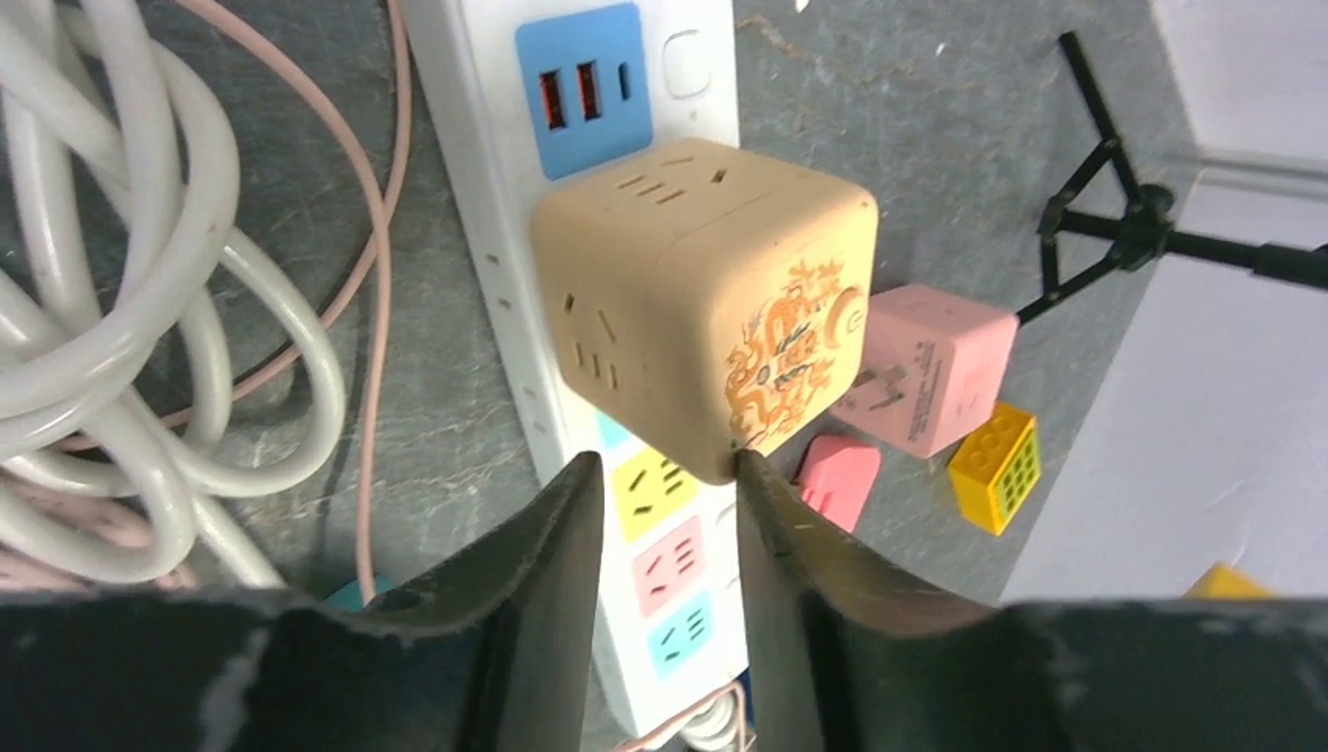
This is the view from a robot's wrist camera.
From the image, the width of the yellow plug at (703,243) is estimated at 0.075m.
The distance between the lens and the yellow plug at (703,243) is 0.126m.
